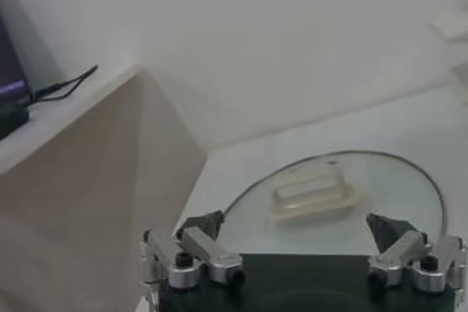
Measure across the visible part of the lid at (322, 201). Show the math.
True size ~ 27.4 cm
Edge pixels: (235, 200), (442, 204)
Size in the image = sqrt((442 - 235)**2 + (204 - 200)**2) = 207 px
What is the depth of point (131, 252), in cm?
86.7
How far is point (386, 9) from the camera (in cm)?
59.1
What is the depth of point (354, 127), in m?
0.609
